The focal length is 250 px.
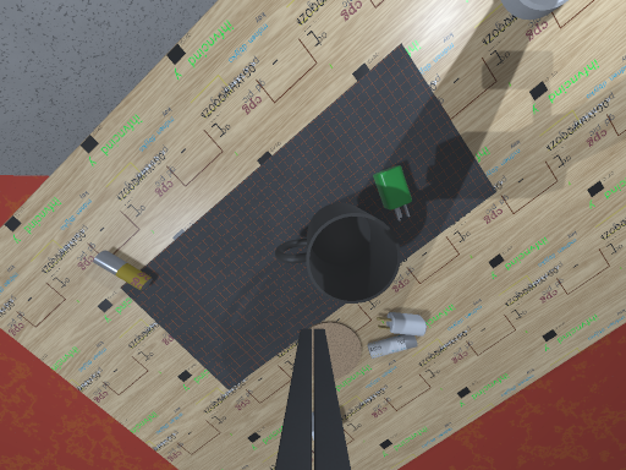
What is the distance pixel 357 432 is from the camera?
42.4 cm

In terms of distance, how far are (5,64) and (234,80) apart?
1.294ft

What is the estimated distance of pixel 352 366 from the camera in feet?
1.283

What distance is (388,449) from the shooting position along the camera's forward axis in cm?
43.2

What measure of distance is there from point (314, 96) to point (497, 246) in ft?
1.064

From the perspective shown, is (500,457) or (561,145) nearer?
(561,145)

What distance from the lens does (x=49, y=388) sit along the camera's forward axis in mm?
1167

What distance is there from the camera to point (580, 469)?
1323 millimetres

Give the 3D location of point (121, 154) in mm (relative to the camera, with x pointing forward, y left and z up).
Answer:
(324, 246, 103)

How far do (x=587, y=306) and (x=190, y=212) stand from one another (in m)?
0.599

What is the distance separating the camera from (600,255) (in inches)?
14.31

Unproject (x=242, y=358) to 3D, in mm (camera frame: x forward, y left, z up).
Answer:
(389, 109, -190)

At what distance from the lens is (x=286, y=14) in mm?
294

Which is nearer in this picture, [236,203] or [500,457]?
[236,203]

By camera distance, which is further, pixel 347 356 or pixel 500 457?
pixel 500 457

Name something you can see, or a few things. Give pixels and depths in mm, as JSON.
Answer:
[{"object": "coaster", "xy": [340, 346], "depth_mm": 384}, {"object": "battery", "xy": [391, 345], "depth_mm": 368}, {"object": "plug", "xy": [393, 190], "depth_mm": 307}, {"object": "mug", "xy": [346, 253], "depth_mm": 352}]

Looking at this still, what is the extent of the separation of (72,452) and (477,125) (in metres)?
2.072

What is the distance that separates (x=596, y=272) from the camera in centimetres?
36.9
